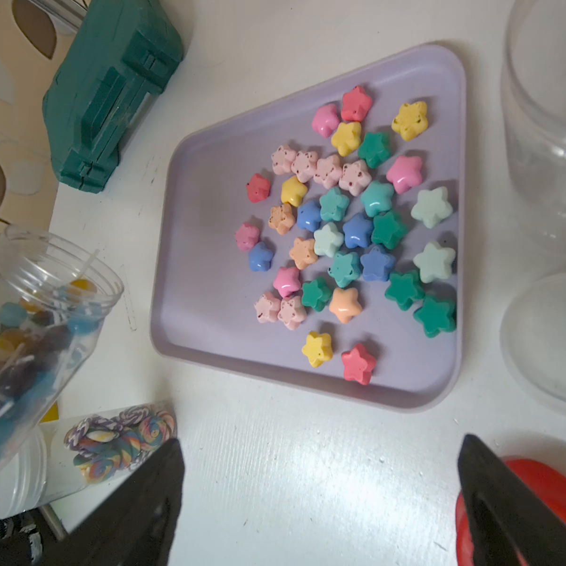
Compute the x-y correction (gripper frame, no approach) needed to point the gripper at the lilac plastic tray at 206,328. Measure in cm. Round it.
You'd move 10 centimetres to the left and 9 centimetres down.
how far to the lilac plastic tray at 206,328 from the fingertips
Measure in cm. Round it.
Roughly 23 centimetres.
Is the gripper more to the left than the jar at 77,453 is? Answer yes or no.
No.
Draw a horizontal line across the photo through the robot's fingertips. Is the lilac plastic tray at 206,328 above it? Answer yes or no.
Yes.
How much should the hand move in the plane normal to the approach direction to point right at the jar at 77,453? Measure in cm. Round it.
To line the gripper up with the jar at 77,453 in its own frame, it should move 18 centimetres to the left and 14 centimetres down.
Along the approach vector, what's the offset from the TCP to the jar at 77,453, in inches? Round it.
Around 4 inches to go.
